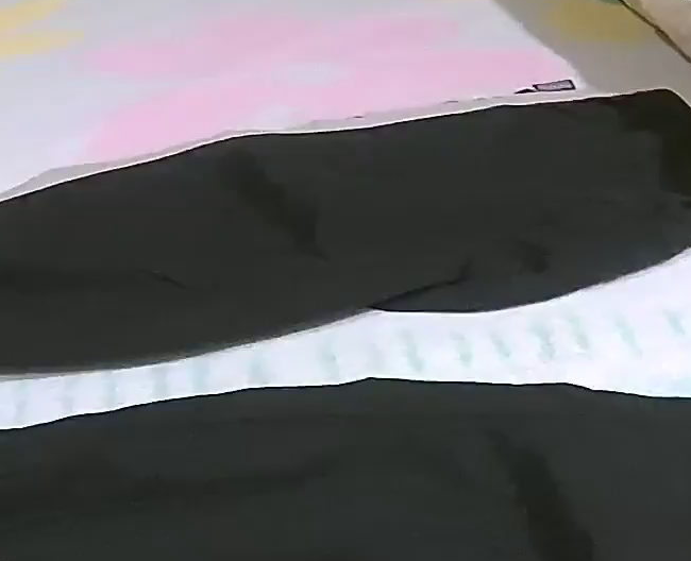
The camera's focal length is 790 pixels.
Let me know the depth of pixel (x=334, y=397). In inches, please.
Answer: approx. 11.5 in
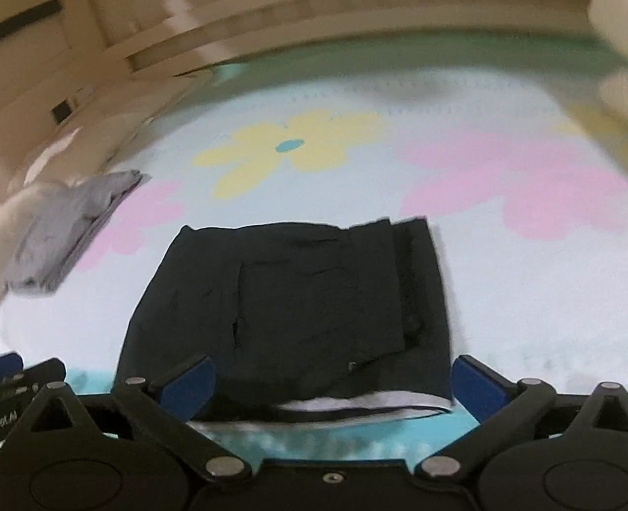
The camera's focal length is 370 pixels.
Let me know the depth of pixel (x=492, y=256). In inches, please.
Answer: approx. 12.2 in
